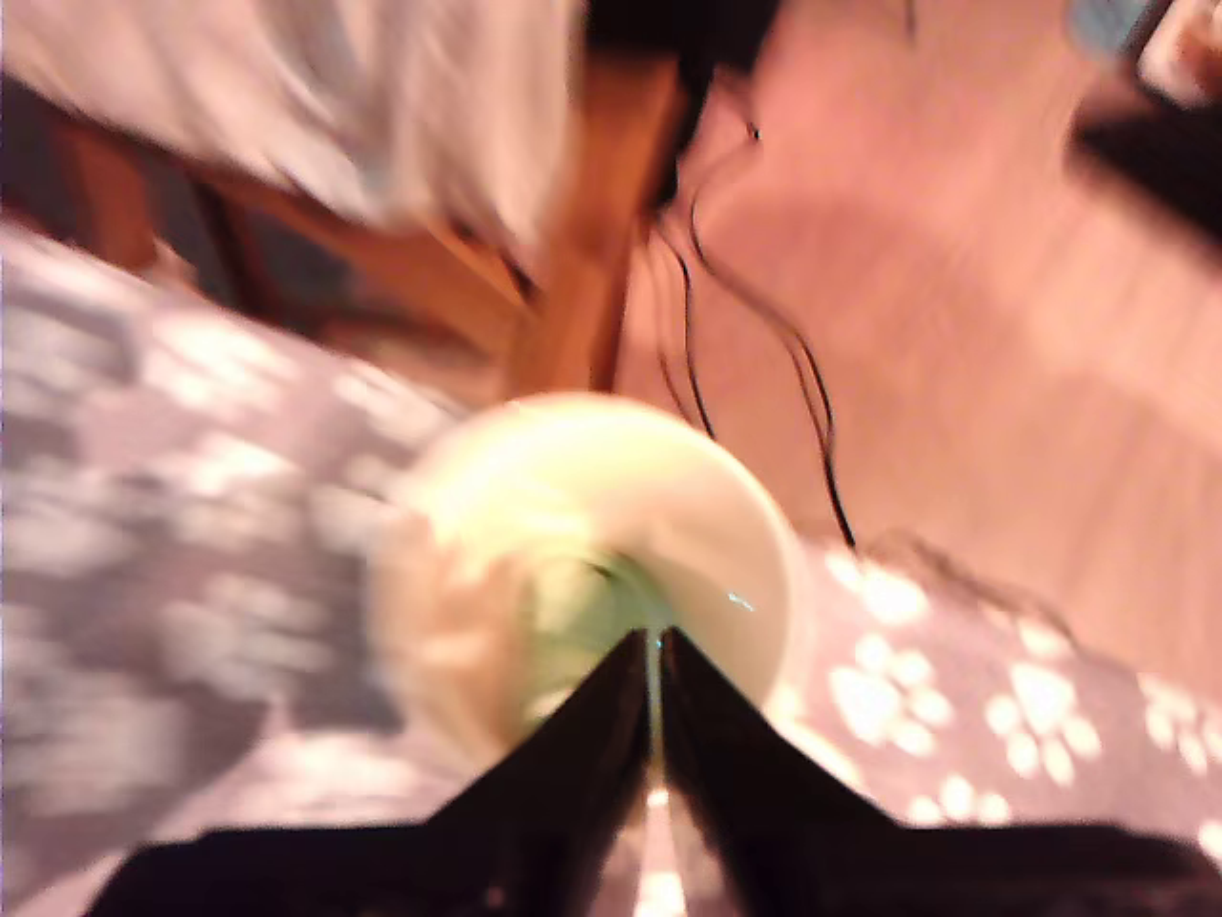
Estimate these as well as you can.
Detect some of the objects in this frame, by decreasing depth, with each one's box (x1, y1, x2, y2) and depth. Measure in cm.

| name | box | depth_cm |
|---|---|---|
| white cloth | [4, 0, 582, 250] | 36.6 |
| white cup | [369, 394, 806, 768] | 20.0 |

